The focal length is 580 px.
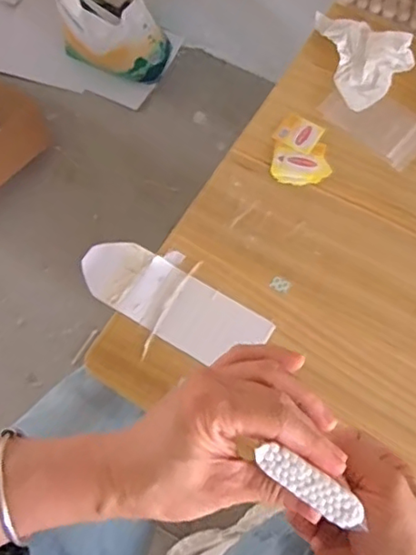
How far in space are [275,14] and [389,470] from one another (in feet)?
4.708

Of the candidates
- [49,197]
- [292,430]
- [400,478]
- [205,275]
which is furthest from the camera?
[49,197]

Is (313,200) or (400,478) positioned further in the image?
(313,200)

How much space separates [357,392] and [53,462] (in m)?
0.303

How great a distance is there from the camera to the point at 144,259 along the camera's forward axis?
57.5cm

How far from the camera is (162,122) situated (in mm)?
1501

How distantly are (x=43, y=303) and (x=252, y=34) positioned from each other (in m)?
0.921

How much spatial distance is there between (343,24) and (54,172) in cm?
90.1

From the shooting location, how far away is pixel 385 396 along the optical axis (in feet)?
1.744

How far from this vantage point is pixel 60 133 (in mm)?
1486

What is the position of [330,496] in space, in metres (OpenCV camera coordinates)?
(0.060, 0.107, 0.298)

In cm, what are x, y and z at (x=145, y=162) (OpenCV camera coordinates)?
(-15.4, -28.7, 142.7)

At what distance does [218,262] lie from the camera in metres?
0.582

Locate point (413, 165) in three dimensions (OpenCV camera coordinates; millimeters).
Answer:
(224, -122, 625)

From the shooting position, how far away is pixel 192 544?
3.135 ft

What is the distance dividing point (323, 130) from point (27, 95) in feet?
4.024

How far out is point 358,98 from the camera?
651 millimetres

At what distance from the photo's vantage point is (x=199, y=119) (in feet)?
4.842

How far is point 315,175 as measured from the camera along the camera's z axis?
61.8 centimetres

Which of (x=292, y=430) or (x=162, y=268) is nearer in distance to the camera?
(x=292, y=430)

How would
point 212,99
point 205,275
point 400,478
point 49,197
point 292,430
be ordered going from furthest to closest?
point 212,99
point 49,197
point 205,275
point 400,478
point 292,430

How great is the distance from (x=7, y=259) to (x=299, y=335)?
917mm

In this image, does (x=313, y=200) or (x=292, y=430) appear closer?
(x=292, y=430)
